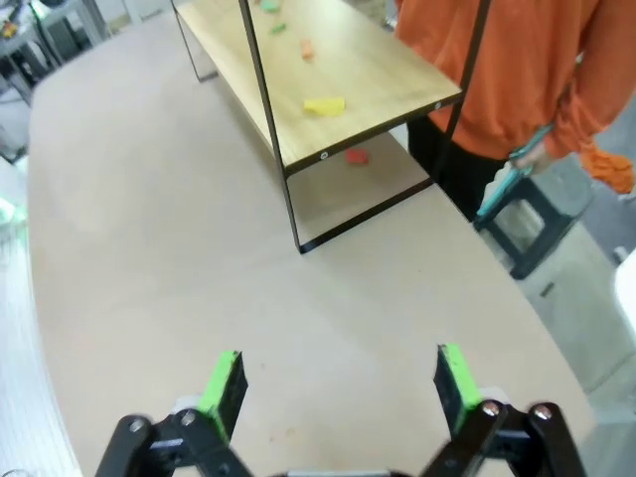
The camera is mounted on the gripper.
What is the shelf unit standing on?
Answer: A large beige tabletop
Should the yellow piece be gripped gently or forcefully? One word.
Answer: Gently
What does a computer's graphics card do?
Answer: It processes and renders images for display on a screen.
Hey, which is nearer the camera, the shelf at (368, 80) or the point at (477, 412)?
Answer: the point at (477, 412)
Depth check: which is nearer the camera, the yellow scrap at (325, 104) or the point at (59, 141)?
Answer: the yellow scrap at (325, 104)
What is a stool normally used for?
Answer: Sitting on
